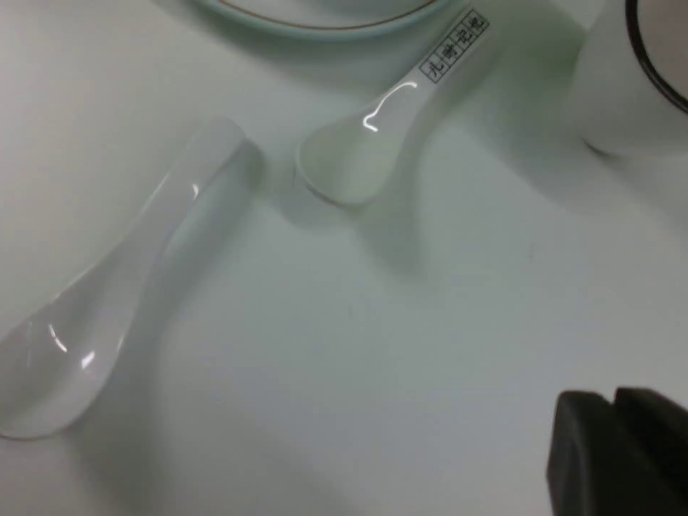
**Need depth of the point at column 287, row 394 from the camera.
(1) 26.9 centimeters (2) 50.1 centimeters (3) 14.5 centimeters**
1

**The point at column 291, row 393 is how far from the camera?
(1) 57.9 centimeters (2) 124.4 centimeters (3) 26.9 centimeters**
3

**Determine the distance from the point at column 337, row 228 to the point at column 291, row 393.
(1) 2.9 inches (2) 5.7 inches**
1

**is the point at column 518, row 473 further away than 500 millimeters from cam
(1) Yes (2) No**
2

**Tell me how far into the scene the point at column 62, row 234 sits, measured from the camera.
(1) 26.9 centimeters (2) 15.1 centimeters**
1

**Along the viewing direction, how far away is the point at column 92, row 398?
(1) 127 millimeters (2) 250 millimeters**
2

